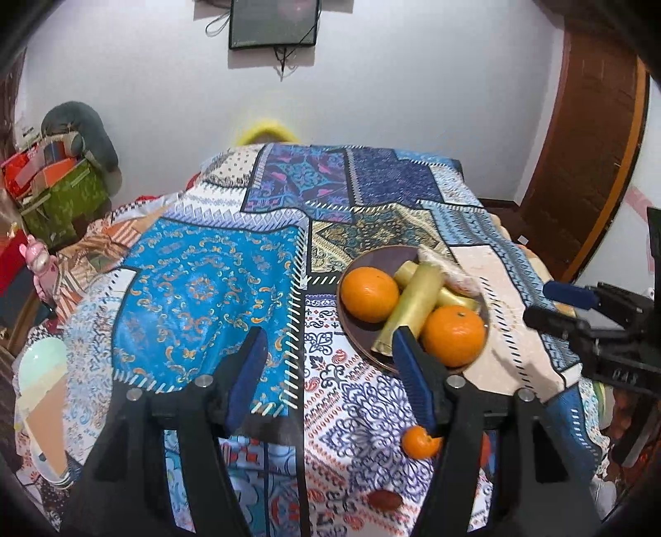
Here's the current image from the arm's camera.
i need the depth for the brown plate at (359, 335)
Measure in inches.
Approximately 10.1 in.
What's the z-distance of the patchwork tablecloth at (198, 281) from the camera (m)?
Approximately 0.267 m.
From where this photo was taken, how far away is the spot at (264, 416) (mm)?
Approximately 191 mm.
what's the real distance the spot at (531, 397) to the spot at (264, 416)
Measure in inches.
Approximately 8.0 in.
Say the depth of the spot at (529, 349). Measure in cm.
Approximately 25.6 cm.
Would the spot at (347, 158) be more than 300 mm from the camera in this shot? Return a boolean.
True
